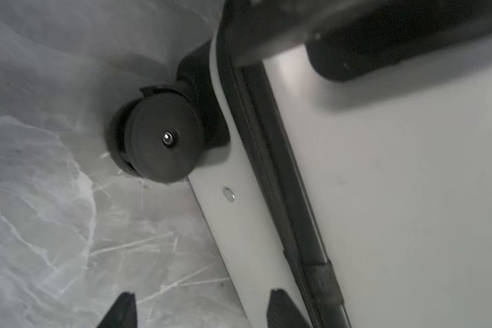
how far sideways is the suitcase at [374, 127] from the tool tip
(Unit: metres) Right by 0.069 m.
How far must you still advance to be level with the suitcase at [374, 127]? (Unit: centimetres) 4.8 cm.
